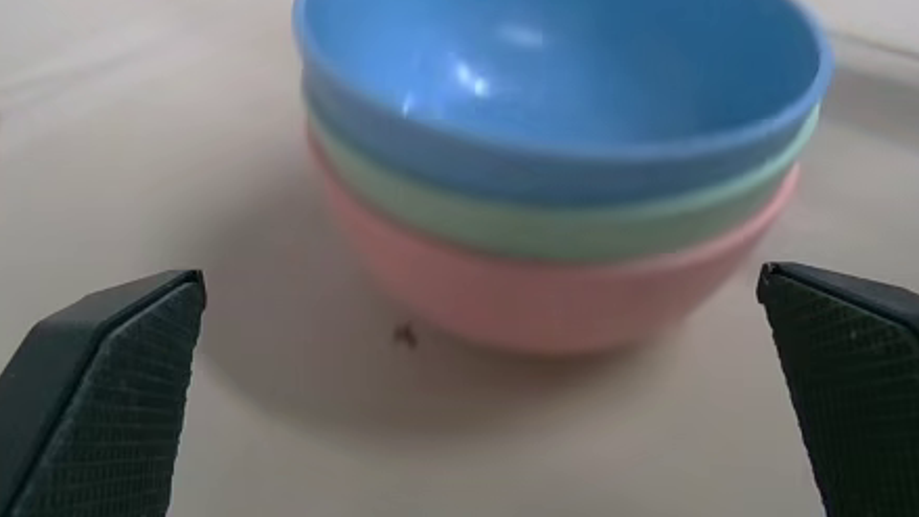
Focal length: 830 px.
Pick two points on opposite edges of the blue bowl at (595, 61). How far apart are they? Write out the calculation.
Real size: about 13.0 cm
Endpoints: (304, 61), (832, 61)
Size in the image = 832 - 304 = 528 px
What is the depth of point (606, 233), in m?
0.182
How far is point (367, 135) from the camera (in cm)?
19.2
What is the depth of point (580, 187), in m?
0.176
